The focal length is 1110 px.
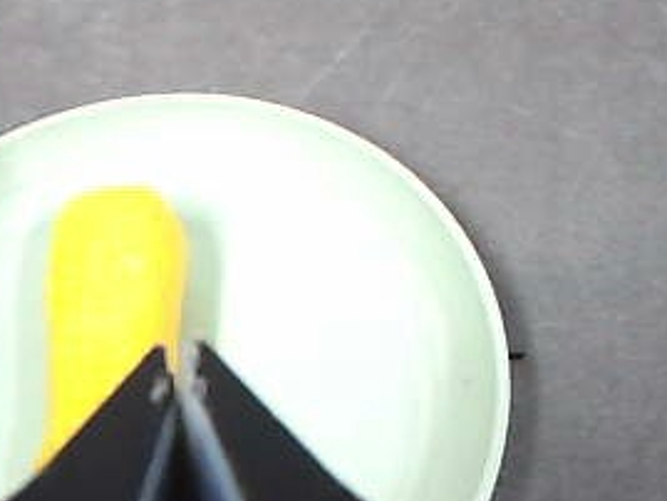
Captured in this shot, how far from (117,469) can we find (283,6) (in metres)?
0.347

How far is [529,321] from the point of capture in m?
0.340

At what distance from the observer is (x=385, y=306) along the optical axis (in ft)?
1.104

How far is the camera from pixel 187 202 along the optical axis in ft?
1.190

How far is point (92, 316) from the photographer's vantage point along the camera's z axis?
11.78 inches

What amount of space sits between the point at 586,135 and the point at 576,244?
44 mm

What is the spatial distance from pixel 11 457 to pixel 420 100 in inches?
7.17

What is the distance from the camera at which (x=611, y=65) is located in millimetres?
396

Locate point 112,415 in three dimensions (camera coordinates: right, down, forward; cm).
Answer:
(-2.1, 1.6, 10.8)

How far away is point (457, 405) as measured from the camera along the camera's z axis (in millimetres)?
310

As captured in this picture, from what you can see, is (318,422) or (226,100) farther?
(226,100)

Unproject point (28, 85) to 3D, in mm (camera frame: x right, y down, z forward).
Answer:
(-115, -62, 409)

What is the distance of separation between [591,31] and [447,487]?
0.187 meters

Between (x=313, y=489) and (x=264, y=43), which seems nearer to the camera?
(x=313, y=489)

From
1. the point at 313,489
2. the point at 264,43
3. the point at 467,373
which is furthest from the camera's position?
the point at 264,43

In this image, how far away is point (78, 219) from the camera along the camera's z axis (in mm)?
319

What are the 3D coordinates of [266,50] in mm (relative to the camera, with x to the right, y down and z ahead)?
(-24, -74, 412)

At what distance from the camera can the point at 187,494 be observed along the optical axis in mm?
114

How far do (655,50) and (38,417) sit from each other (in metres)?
0.240

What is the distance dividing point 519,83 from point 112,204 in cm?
15.4

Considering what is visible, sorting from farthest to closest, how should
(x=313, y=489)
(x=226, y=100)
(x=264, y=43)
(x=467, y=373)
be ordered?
1. (x=264, y=43)
2. (x=226, y=100)
3. (x=467, y=373)
4. (x=313, y=489)

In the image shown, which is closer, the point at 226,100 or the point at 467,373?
the point at 467,373

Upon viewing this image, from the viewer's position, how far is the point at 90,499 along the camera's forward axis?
0.091 meters
